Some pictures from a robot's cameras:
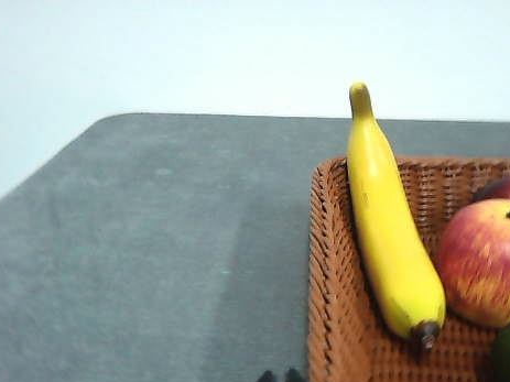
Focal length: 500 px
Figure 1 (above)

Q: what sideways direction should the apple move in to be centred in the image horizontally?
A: left
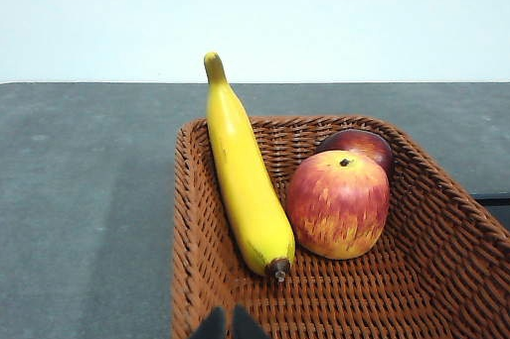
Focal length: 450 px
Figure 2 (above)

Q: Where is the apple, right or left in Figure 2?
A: right
